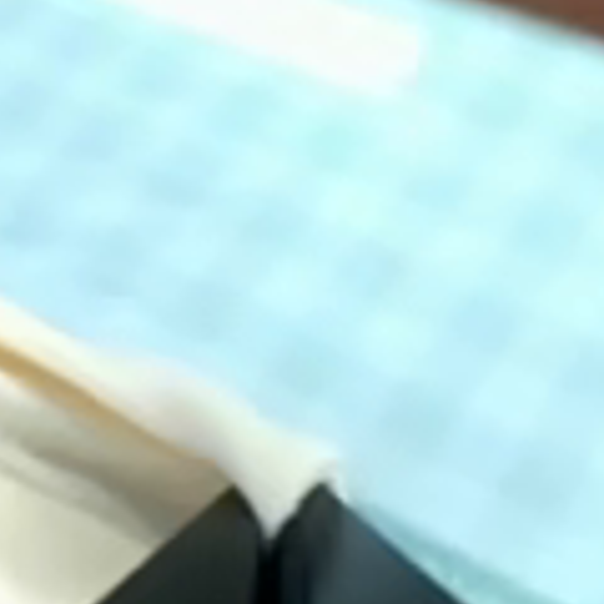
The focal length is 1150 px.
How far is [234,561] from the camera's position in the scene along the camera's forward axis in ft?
0.510

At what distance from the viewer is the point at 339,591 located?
14.7 cm

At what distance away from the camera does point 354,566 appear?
15.4 cm

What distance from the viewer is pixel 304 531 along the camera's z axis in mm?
168

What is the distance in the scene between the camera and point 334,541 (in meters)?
0.163

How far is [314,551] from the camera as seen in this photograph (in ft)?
0.527

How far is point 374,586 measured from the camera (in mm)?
147
